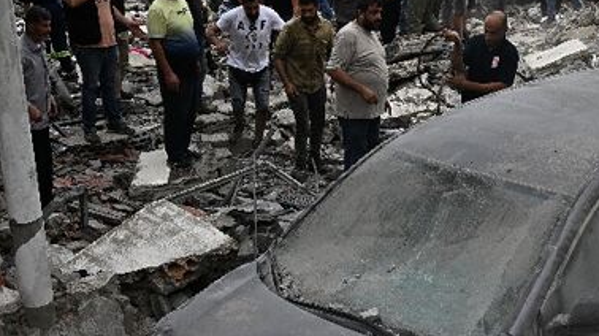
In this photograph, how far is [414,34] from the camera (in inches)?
467

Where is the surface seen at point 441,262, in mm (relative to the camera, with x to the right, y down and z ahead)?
(606, 402, 4186)

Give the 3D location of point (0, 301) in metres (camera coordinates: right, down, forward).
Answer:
(-1.70, 0.76, 5.84)

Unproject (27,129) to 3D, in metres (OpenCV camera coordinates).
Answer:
(-1.43, -0.21, 5.33)

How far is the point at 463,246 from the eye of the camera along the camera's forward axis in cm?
419

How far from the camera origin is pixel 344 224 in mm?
4632

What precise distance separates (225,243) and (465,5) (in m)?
6.45

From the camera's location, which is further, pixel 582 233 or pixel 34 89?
pixel 34 89

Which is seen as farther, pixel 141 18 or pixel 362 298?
pixel 141 18

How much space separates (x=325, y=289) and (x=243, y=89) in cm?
442

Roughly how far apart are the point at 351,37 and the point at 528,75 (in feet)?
11.4

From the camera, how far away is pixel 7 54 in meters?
5.17

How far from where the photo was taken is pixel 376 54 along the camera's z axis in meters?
7.31

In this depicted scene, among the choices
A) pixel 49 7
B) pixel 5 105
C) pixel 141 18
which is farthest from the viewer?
pixel 141 18

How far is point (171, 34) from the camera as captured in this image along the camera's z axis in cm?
785

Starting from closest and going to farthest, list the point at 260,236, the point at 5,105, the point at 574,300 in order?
the point at 574,300, the point at 5,105, the point at 260,236

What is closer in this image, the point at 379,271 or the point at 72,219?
the point at 379,271

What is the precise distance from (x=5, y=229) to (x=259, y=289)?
3106 mm

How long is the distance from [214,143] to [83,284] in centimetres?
318

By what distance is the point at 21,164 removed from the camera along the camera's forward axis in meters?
5.33

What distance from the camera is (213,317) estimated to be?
4.33 meters

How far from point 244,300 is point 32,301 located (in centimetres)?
164

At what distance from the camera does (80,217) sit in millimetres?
7276
